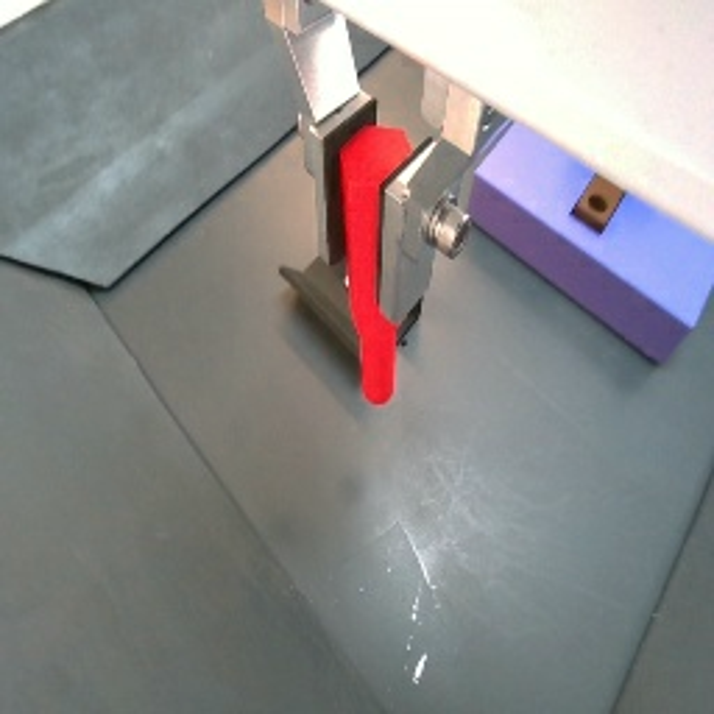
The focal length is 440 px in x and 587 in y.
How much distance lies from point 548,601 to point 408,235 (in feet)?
1.066

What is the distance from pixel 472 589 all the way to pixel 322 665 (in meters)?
0.129

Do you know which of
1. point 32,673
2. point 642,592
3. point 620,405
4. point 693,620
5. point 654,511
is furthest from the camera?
point 620,405

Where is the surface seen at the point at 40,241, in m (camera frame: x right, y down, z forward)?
(-0.319, -0.089, 0.445)

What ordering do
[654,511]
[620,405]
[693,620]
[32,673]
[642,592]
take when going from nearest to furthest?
[32,673], [693,620], [642,592], [654,511], [620,405]

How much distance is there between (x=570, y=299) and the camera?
1.516 ft

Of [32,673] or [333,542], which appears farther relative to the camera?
[333,542]

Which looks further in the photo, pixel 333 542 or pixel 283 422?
pixel 283 422

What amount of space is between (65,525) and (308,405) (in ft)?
0.680

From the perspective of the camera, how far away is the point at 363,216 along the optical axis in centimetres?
12.5

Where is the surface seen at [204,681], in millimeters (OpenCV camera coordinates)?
(-88, 149, 264)

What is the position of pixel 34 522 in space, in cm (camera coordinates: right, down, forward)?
(-19.9, 7.9, 27.2)

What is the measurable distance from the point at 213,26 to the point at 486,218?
0.370 metres

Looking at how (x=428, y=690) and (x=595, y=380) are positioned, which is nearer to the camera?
(x=428, y=690)

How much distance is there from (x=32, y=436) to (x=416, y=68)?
1.906 ft

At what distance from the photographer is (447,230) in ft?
0.343

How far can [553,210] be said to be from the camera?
0.441m

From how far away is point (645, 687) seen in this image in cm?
31.1

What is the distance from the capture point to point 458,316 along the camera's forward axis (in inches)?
18.01

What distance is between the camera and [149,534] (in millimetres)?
313

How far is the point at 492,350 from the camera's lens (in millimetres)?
441

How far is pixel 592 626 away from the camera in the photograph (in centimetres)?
33.9

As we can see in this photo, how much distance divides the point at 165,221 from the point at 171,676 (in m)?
0.376
